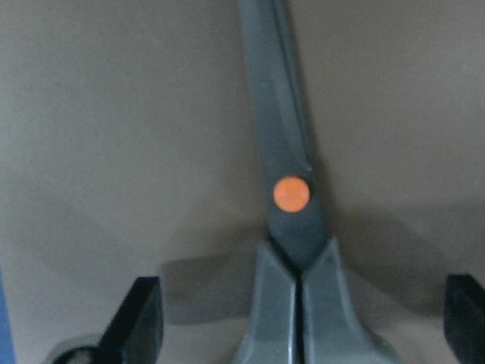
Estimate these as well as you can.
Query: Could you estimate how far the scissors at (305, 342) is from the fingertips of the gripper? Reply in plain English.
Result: About 22 millimeters.
